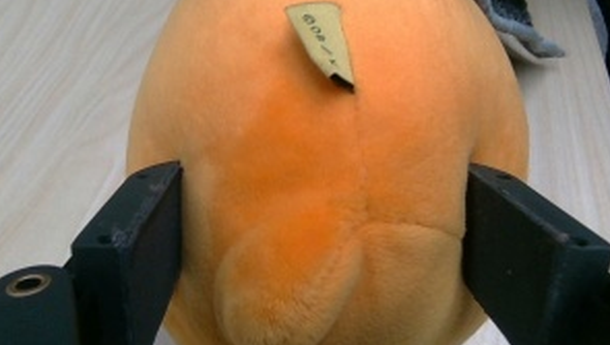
1. Could you estimate how far point column 470, row 182 is from the camera in meters?
0.090
2. Distance from point column 317, row 253 to point column 451, row 7 in meters?
0.056
3. Measured from the camera, is point column 451, row 7 farther than point column 67, row 215? (yes/no)
No
4. how far away is point column 67, row 215 from point column 470, row 182
Answer in meters.
0.175
5. At what distance from the camera does point column 17, row 93 appear in meters?
0.246
6. Could you estimate how far point column 240, row 323 is from the camera in meters?
0.079
7. what depth is point column 292, row 333 at
Answer in meters.
0.076
8. Could you estimate how far point column 317, row 253 is from the camera in meters?
0.077
